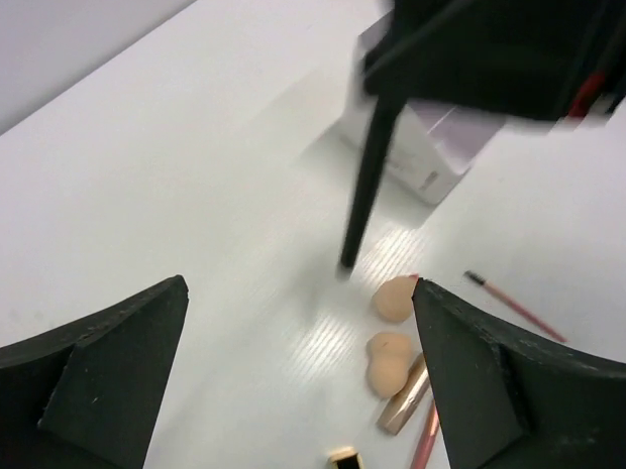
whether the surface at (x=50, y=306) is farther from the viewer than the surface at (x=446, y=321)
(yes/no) Yes
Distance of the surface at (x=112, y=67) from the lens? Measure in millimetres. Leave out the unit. 480
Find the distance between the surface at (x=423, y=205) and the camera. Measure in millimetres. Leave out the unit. 439
